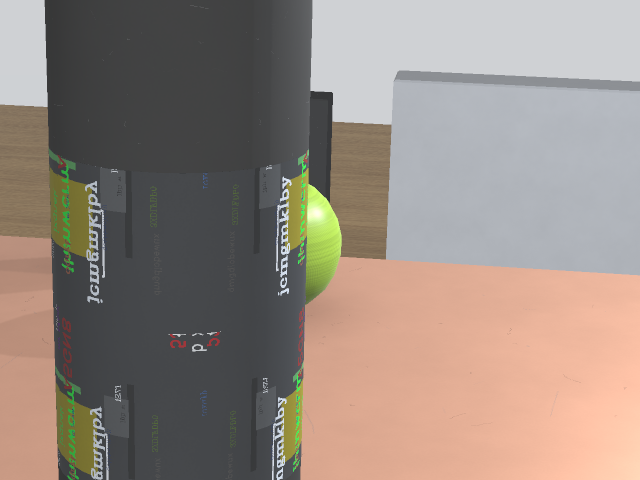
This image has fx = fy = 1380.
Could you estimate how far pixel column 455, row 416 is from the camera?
about 25.1 inches
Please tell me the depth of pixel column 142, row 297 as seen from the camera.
about 17.3 inches
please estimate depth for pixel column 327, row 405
about 25.4 inches
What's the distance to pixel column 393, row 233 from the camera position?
about 107.4 inches
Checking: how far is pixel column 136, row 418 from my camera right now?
about 17.8 inches
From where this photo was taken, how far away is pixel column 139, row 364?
about 17.6 inches
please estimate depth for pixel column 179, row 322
about 17.4 inches
